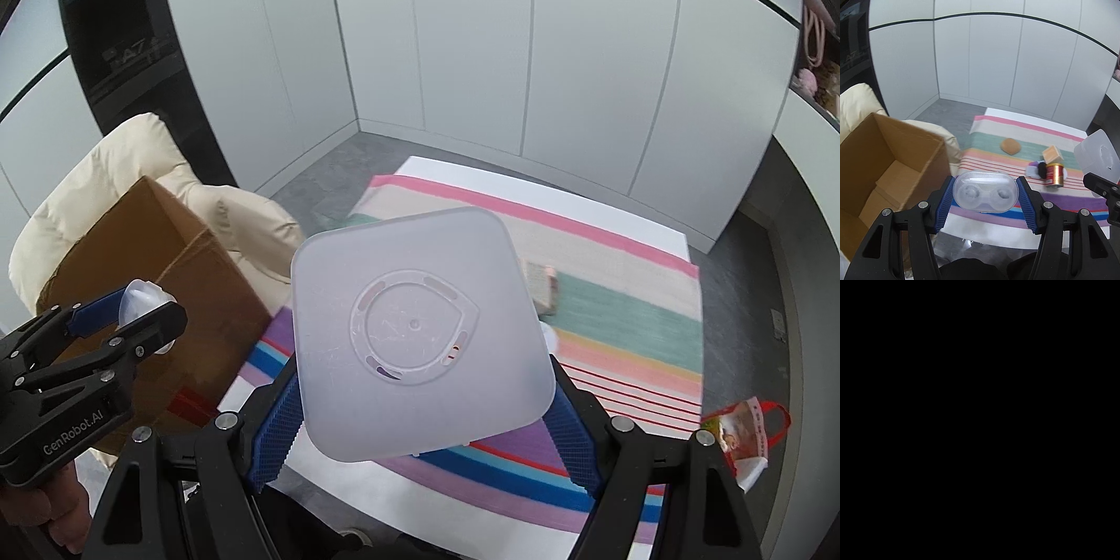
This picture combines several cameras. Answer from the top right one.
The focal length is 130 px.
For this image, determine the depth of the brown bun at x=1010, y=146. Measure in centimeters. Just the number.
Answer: 43.5
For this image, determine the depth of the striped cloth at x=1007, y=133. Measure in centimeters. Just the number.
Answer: 49.6
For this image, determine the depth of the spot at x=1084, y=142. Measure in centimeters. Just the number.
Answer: 12.1
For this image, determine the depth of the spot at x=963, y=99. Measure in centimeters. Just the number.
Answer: 150.1
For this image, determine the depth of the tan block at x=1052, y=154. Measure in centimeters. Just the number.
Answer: 36.6
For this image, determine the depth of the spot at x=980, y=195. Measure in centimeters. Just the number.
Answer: 10.2
